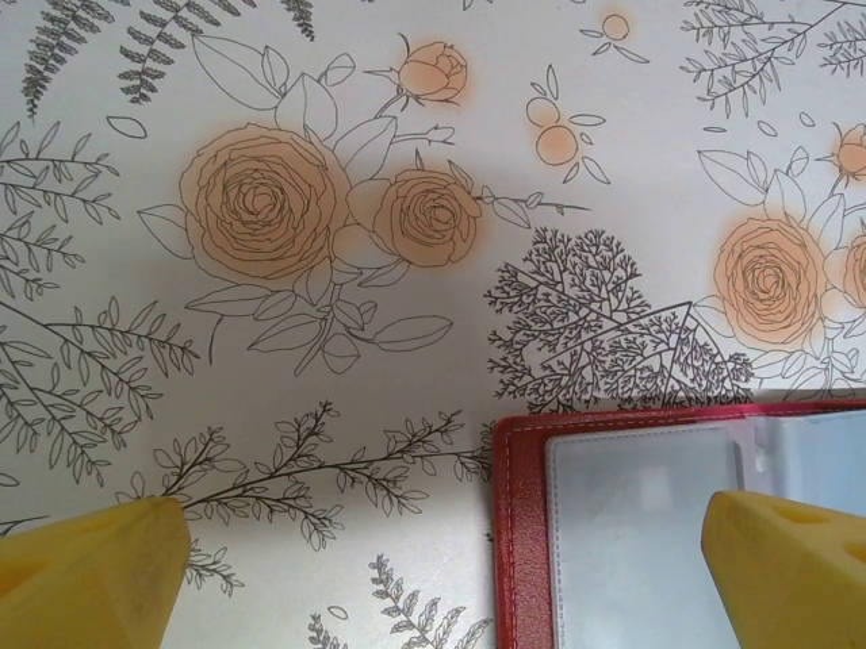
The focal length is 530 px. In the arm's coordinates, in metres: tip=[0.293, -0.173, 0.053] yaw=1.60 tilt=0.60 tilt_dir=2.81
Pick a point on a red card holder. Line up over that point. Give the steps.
Red card holder: at (521, 546)
Going straight down, the gripper lands at: (409, 478)
Error right in the picture ~ 0.027 m
Error up in the picture ~ -0.018 m
Picture right, in the arm's axes = (cos(yaw), sin(yaw)) = (cos(1.60), sin(1.60)) = (-0.029, 1.000)
Picture up, in the arm's axes = (-sin(yaw), cos(yaw)) = (-1.000, -0.029)
Move = error right * picture right + error up * picture up = 0.027 * (-0.029, 1.000) + (-0.018) * (-1.000, -0.029) = (0.017, 0.028) m
Goal = tip + move = (0.293, -0.173) + (0.017, 0.028) = (0.310, -0.145) m
Distance to move = sqrt(0.017**2 + 0.028**2) = 0.033 m
Lined up already (within 0.02 m)? 0.033 >= 0.02, so no
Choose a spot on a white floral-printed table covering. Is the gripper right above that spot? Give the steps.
White floral-printed table covering: at (320, 237)
Going straight down, the gripper lands at: (409, 478)
Error right in the picture ~ -0.022 m
Error up in the picture ~ 0.061 m
Picture right, in the arm's axes = (cos(yaw), sin(yaw)) = (cos(1.60), sin(1.60)) = (-0.029, 1.000)
Picture up, in the arm's axes = (-sin(yaw), cos(yaw)) = (-1.000, -0.029)
Move = error right * picture right + error up * picture up = -0.022 * (-0.029, 1.000) + 0.061 * (-1.000, -0.029) = (-0.060, -0.024) m
Goal = tip + move = (0.293, -0.173) + (-0.060, -0.024) = (0.233, -0.197) m
Distance to move = sqrt((-0.060)**2 + (-0.024)**2) = 0.065 m
Lined up (within 0.02 m)? 0.065 >= 0.02, so no
